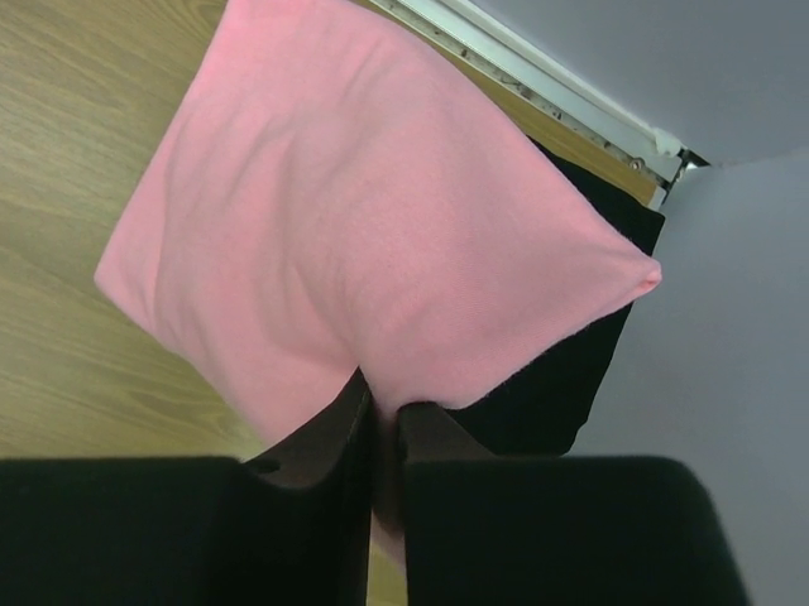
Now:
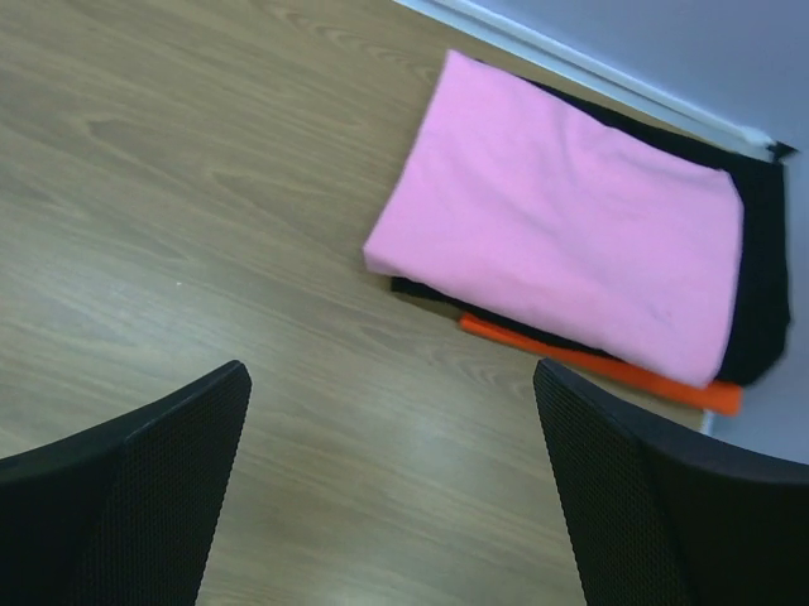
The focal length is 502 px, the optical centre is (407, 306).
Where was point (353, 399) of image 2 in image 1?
hidden
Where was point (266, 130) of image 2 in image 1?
out of view
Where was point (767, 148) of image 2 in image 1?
[678, 154]
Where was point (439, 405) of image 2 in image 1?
hidden
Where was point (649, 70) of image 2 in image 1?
[552, 40]
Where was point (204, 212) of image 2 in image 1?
out of view
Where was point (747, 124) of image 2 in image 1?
[661, 126]
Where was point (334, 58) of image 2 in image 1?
out of view
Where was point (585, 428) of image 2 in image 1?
on the gripper
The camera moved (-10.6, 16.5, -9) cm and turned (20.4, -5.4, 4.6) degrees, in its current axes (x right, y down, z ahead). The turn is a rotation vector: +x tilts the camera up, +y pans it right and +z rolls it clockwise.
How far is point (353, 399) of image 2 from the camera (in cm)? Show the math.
Same point in image 1: hidden, so can't triangulate
Depth ≈ 37.0 cm
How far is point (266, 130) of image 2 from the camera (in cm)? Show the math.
Same point in image 1: out of view, so can't triangulate
Depth ≈ 41.6 cm
